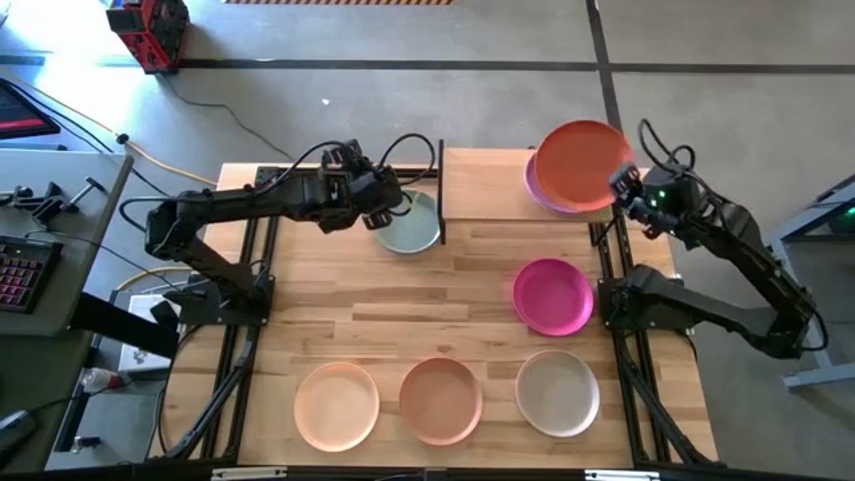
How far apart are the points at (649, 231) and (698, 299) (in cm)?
16.5
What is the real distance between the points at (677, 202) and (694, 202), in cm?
2.3
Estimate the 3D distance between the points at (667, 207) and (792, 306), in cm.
24.2
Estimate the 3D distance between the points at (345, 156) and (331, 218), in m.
0.15
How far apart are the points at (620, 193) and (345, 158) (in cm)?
51.0
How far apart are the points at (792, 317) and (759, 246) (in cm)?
12.8
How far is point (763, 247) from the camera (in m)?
0.66
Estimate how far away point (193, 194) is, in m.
0.65
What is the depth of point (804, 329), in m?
0.72
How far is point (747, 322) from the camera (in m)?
0.76
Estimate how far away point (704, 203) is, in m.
0.67
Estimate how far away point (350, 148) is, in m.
0.78
